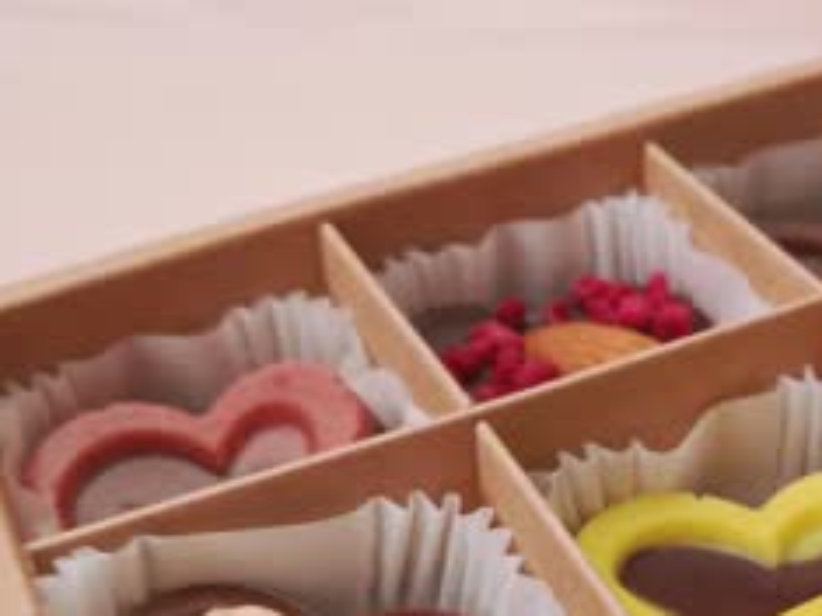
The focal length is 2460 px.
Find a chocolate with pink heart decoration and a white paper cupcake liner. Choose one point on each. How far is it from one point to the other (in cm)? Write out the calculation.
Chocolate with pink heart decoration: at (194, 442), depth: about 29.4 cm
White paper cupcake liner: at (316, 586), depth: about 28.3 cm
Difference in the image plane: about 2.3 cm
Depth difference = 29.4 - 28.3 = 1.1 cm
Total distance = sqrt(difference in the image plane^2 + depth difference^2) = sqrt(2.3^2 + 1.1^2) = 2.5 cm
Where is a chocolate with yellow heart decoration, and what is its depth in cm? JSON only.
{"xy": [771, 547], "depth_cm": 28.6}
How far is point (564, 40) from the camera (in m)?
0.412
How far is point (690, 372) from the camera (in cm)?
29.5
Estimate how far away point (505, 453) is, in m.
0.278
